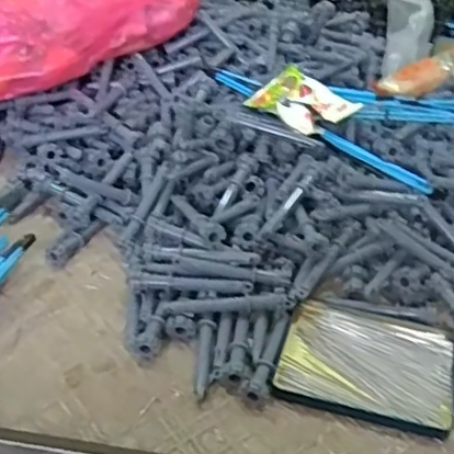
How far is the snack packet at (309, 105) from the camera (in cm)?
65.8
